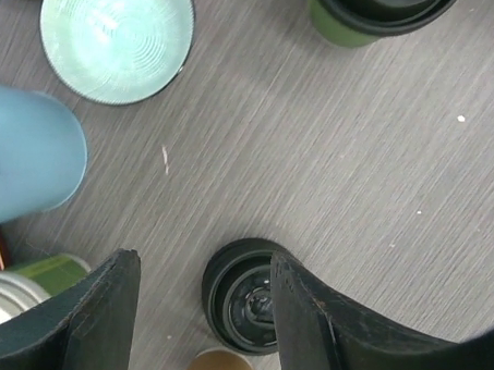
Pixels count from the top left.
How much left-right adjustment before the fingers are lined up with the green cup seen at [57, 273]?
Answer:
left by 114 mm
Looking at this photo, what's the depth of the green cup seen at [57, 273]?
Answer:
about 326 mm
